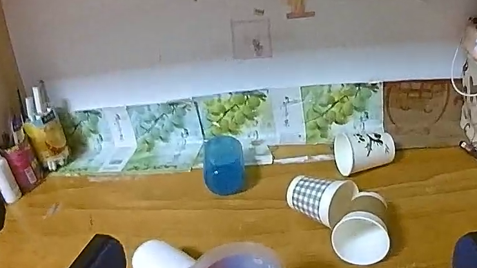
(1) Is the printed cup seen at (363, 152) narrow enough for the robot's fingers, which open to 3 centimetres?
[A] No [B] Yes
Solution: A
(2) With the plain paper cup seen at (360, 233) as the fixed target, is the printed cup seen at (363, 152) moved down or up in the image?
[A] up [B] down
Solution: B
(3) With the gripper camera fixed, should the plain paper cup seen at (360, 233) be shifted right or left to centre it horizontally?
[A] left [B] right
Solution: A
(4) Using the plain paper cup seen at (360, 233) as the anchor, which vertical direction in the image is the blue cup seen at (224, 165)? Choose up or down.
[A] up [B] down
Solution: A
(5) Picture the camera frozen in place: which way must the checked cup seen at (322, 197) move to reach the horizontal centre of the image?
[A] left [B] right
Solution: A
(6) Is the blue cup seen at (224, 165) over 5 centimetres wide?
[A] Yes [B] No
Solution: A
